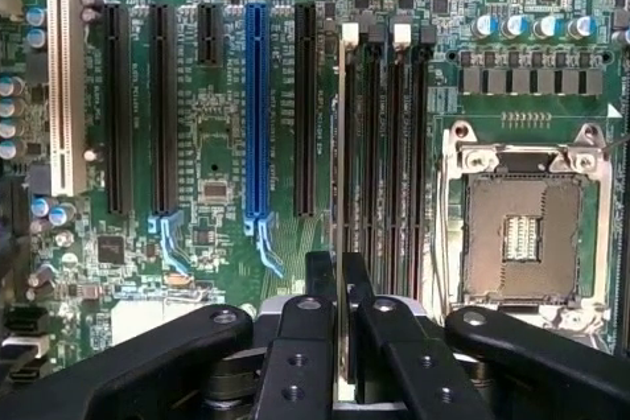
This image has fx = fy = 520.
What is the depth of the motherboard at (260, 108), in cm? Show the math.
True size ≈ 27.4 cm
Edge pixels: (0, 118), (628, 94)
Apparent size = √((628 − 0)² + (118 − 94)²) = 628 px
Depth = focal length × true size ÷ apparent size = 520 × 27.4 ÷ 628 = 22.7 cm
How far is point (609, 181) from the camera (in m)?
0.225
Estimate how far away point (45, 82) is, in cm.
22.5
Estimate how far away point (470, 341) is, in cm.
10.4
